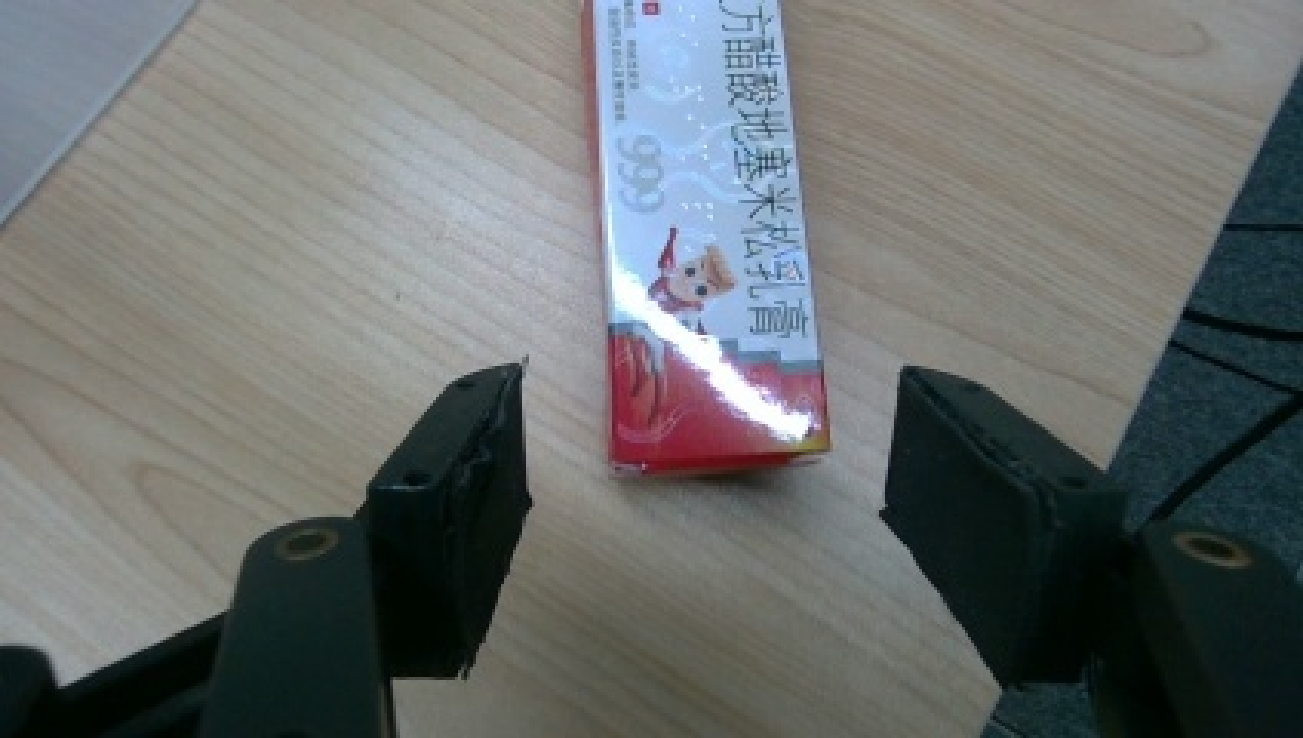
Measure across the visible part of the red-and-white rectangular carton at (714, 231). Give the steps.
Actual size ~ 3.9 cm
Edge pixels: (603, 238), (802, 226)
Size in the image = sqrt((802 - 603)**2 + (238 - 226)**2) = 199 px
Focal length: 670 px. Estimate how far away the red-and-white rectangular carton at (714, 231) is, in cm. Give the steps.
Depth = focal length * actual size / size in the image = 670 * 3.9 / 199 = 13.1 cm
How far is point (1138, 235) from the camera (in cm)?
15.9
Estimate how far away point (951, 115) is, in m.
0.16
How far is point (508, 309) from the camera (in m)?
0.15
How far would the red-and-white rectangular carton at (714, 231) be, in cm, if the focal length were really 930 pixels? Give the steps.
Depth = focal length * actual size / size in the image = 930 * 3.9 / 199 = 18.2 cm
